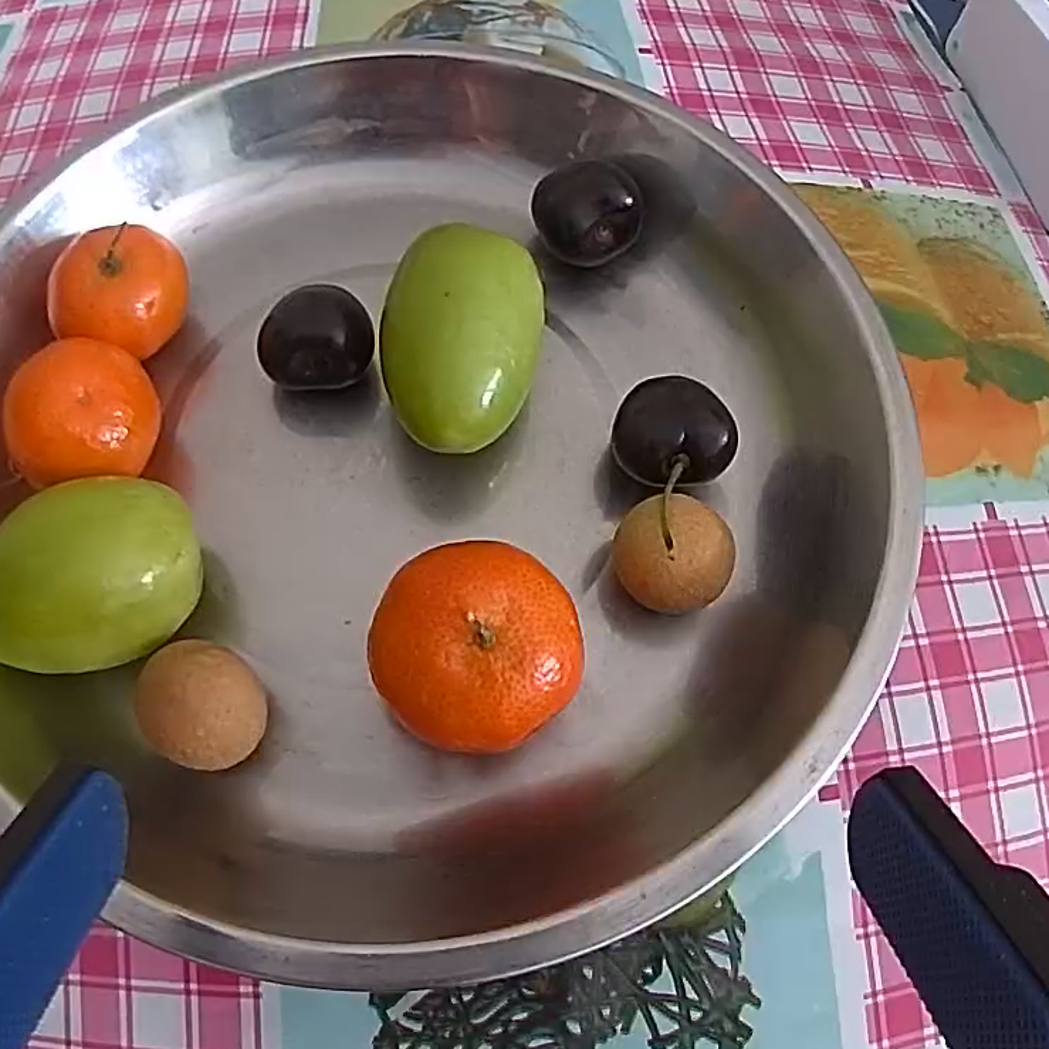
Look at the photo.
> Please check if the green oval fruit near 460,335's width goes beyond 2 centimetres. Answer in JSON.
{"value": true}
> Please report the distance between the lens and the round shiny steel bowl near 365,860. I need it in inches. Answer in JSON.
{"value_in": 6.3}
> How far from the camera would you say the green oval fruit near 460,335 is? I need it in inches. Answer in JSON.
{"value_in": 7.1}
